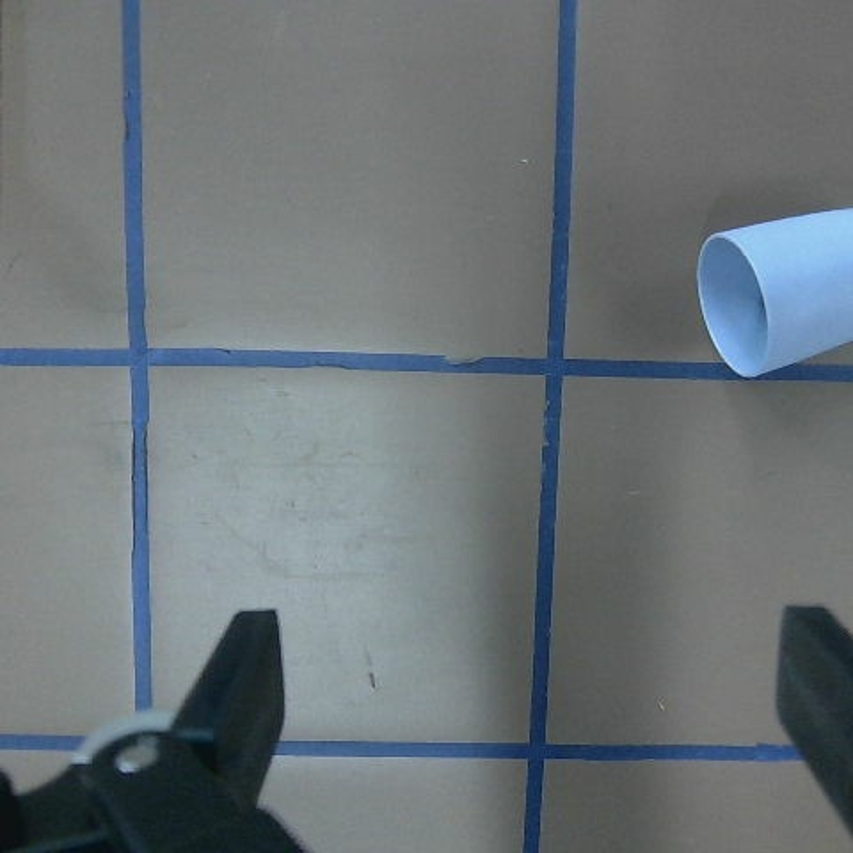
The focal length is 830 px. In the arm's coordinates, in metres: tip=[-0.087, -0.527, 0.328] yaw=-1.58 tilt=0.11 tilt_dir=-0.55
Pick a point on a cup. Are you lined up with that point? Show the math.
Cup: pixel (800, 285)
Going straight down, the gripper lands at: (470, 427)
Error right in the image ≈ 0.160 m
Error up in the image ≈ 0.075 m
Image right, in the arm's axes = (cos(yaw), sin(yaw)) = (cos(-1.58), sin(-1.58)) = (-0.009, -1.000)
Image up, in the arm's axes = (-sin(yaw), cos(yaw)) = (1.000, -0.009)
Move = error right × image right + error up × image up = 0.160 × (-0.009, -1.000) + 0.075 × (1.000, -0.009) = (0.074, -0.161) m
New position = tip + move = (-0.087, -0.527) + (0.074, -0.161) = (-0.013, -0.688) m
Length of the move = √(0.074² + (-0.161)²) = 0.177 m
Lined up (within 0.02 m)? 0.177 ≥ 0.02, so no
